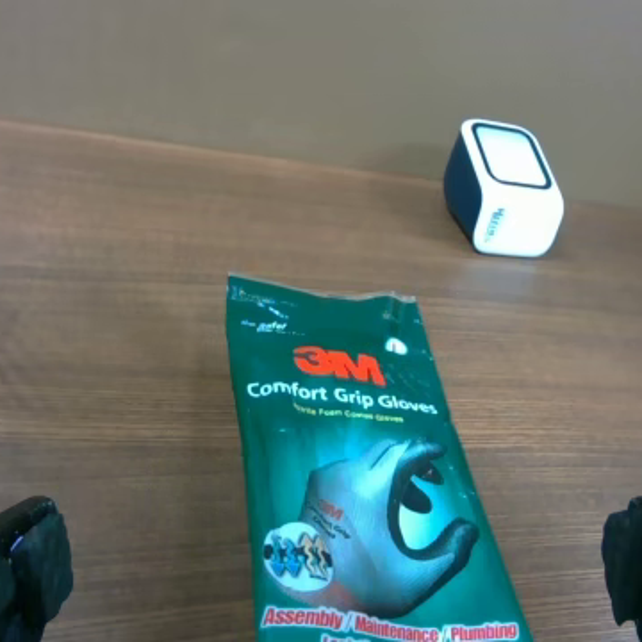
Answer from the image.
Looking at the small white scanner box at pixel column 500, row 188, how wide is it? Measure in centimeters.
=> 11cm
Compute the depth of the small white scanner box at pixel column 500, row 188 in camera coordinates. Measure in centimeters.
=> 52cm
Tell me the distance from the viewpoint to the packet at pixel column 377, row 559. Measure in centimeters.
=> 25cm
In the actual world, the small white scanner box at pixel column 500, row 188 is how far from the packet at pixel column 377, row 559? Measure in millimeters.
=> 377mm
